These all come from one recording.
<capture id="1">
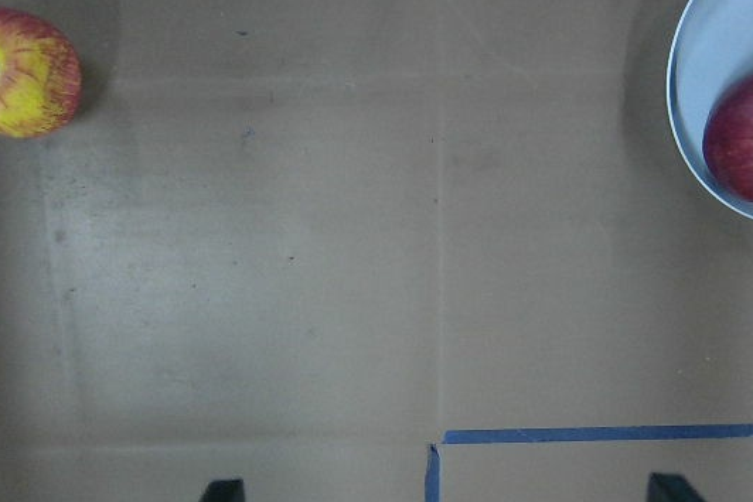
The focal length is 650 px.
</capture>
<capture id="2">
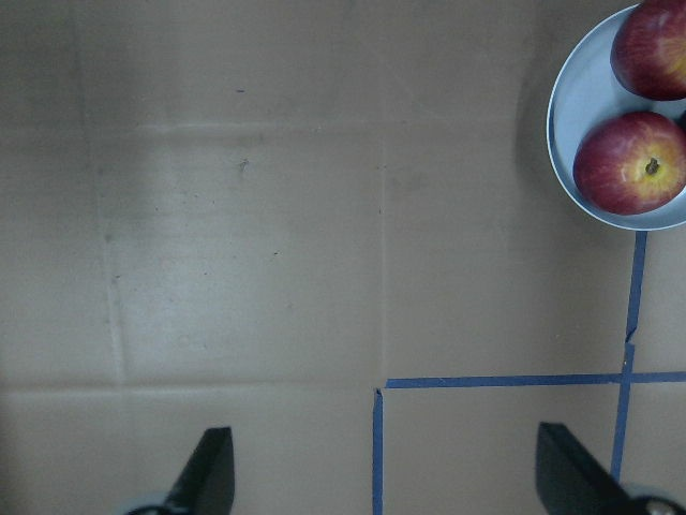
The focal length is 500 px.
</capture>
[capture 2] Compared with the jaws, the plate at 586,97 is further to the right in the image.
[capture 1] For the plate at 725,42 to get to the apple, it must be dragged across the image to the left.
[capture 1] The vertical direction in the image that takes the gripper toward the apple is up.
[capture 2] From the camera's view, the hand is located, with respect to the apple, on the left.
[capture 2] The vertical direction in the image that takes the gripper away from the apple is down.
